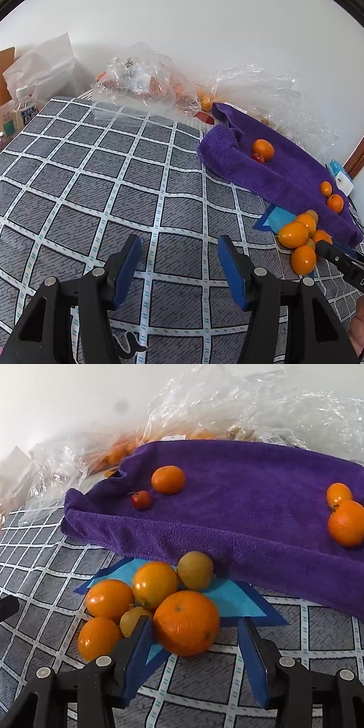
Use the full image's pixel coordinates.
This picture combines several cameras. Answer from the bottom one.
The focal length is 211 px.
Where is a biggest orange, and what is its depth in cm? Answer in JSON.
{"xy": [186, 623], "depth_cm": 11.1}
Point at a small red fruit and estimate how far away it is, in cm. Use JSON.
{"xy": [141, 500], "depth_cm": 21.6}
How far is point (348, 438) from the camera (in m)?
0.242
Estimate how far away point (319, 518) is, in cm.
18.0
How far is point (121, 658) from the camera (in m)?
0.074
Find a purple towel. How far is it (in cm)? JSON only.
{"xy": [253, 513], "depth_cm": 19.6}
